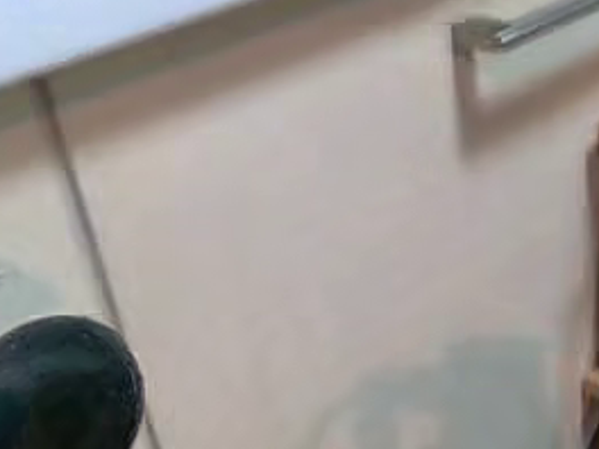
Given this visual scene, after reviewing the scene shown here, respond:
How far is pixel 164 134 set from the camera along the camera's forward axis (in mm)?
371

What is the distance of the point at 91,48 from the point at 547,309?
34.4 cm

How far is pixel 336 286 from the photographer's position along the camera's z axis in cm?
46.0

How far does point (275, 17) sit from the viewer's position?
38.6 centimetres

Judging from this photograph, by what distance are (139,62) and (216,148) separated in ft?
0.172

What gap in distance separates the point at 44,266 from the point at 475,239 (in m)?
0.247

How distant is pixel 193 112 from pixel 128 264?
67 millimetres

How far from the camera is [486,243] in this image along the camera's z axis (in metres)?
0.515

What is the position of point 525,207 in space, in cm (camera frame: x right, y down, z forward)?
(12.9, -0.9, 52.4)

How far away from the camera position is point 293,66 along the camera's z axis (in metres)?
0.400

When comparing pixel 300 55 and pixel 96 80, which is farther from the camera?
pixel 300 55

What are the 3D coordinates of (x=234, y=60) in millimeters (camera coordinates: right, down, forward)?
(-26, -66, 380)

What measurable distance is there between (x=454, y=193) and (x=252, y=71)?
0.149 m

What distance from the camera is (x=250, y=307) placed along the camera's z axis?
43.0cm

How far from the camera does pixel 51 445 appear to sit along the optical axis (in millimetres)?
81

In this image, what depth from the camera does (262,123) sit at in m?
0.399

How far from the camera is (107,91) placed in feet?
1.148

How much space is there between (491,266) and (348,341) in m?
0.102

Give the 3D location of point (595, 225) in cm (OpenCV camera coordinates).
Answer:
(18.4, 0.1, 57.0)
